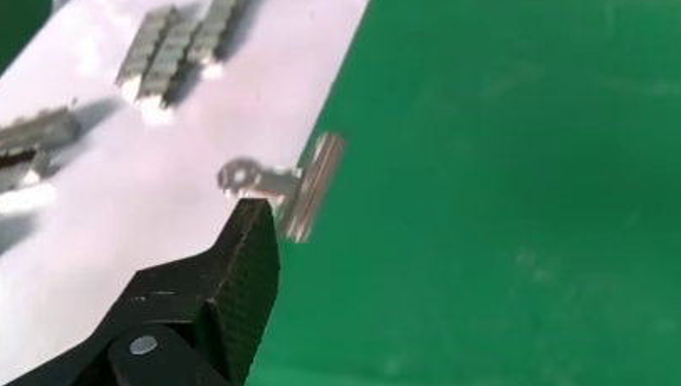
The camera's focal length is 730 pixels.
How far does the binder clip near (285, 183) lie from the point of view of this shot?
43.2 centimetres.

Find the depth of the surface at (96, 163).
70.8 centimetres.

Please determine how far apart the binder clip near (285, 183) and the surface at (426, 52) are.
13.1 centimetres.

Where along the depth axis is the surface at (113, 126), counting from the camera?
73.6 centimetres.

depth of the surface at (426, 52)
47.6 centimetres.

